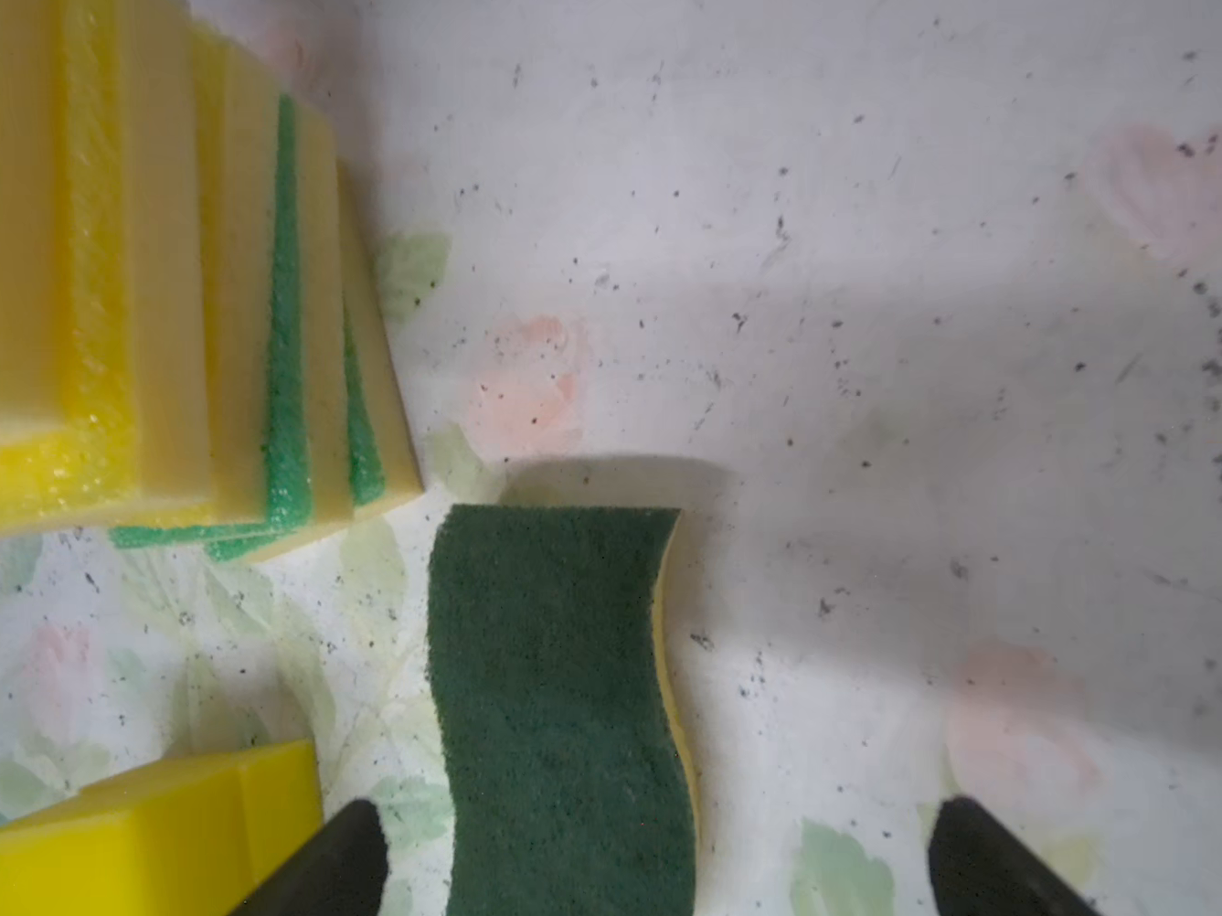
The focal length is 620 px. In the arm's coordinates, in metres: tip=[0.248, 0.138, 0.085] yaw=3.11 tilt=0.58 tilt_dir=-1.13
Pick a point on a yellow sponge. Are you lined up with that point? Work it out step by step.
Yellow sponge: pixel (87, 890)
Spot straight below the gripper: (734, 688)
Error right in the image ≈ -0.155 m
Error up in the image ≈ -0.042 m
Image right, in the arm's axes = (cos(yaw), sin(yaw)) = (cos(3.11), sin(3.11)) = (-1.000, 0.032)
Image up, in the arm's axes = (-sin(yaw), cos(yaw)) = (-0.032, -1.000)
Move = error right · image right + error up · image up = -0.155 · (-1.000, 0.032) + (-0.042) · (-0.032, -1.000) = (0.156, 0.037) m
Goal = tip + move = (0.248, 0.138) + (0.156, 0.037) = (0.404, 0.175) m
Length of the move = √(0.156² + 0.037²) = 0.160 m
Lined up (within 0.02 m)? 0.160 ≥ 0.02, so no
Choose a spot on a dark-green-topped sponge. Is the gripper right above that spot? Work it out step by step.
Dark-green-topped sponge: pixel (544, 623)
Spot straight below the gripper: (734, 688)
Error right in the image ≈ -0.045 m
Error up in the image ≈ 0.020 m
Image right, in the arm's axes = (cos(yaw), sin(yaw)) = (cos(3.11), sin(3.11)) = (-1.000, 0.032)
Image up, in the arm's axes = (-sin(yaw), cos(yaw)) = (-0.032, -1.000)
Move = error right · image right + error up · image up = -0.045 · (-1.000, 0.032) + 0.020 · (-0.032, -1.000) = (0.044, -0.021) m
Goal = tip + move = (0.248, 0.138) + (0.044, -0.021) = (0.292, 0.117) m
Length of the move = √(0.044² + (-0.021)²) = 0.049 m
Lined up (within 0.02 m)? 0.049 ≥ 0.02, so no
